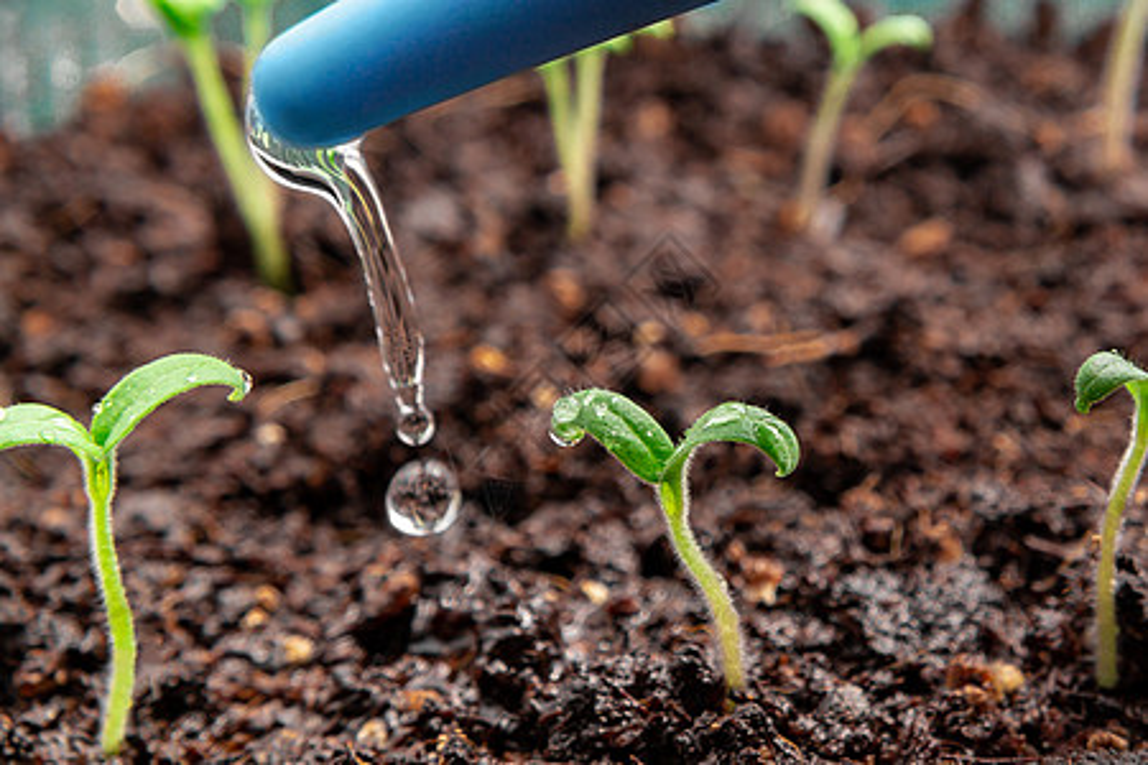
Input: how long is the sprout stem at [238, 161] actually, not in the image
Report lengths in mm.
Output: about 31 mm
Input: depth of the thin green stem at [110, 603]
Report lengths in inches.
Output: about 5.3 in
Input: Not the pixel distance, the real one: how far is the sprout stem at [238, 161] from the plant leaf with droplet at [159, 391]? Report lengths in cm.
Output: about 7.9 cm
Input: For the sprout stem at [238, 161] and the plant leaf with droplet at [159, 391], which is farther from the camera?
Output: the sprout stem
